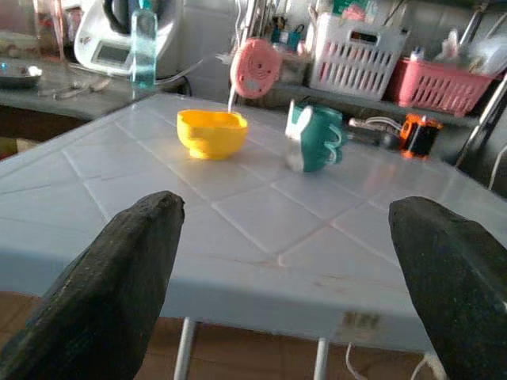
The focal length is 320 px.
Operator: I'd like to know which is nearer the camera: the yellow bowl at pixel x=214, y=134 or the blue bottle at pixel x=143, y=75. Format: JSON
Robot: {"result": "yellow bowl"}
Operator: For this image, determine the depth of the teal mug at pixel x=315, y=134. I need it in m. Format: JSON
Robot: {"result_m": 0.472}
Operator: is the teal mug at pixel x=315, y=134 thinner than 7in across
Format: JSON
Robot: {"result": true}
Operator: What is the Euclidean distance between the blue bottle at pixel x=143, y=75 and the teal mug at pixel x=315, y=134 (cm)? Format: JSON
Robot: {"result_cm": 65.4}
